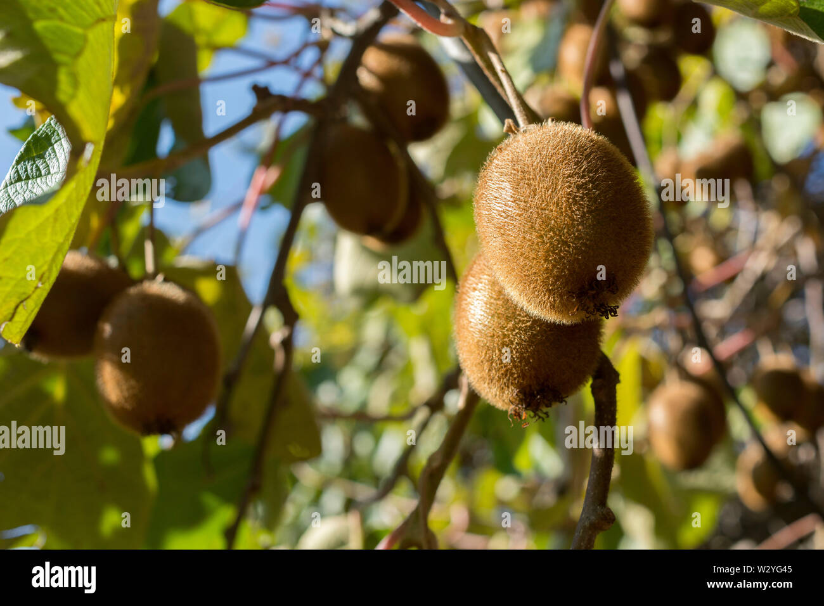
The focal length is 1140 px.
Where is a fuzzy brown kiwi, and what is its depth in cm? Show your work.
Position in the image: (563, 221)
Edge pixels: (529, 127), (596, 315)
Size in pixels = √((596 - 529)² + (315 - 127)²) = 200 px
Physical size ≈ 6.0 cm
Distance from the camera = focal length · physical size / size in pixels = 1140 · 6.0 / 200 = 34.2 cm
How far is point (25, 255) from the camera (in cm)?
36.1
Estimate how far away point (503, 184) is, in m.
0.353
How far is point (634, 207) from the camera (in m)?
0.341
